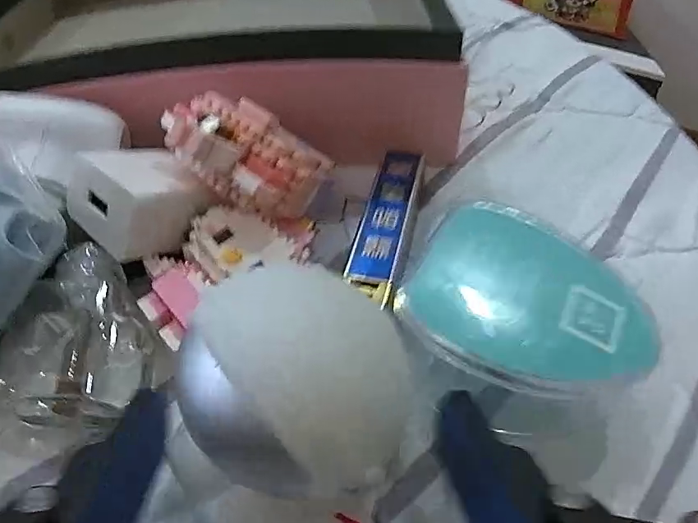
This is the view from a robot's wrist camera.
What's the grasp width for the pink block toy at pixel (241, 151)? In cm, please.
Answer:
2.9
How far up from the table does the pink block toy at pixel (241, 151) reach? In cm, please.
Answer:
4.4
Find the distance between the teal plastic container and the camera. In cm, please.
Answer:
11.6
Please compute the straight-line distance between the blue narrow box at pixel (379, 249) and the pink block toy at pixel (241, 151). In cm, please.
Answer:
5.0
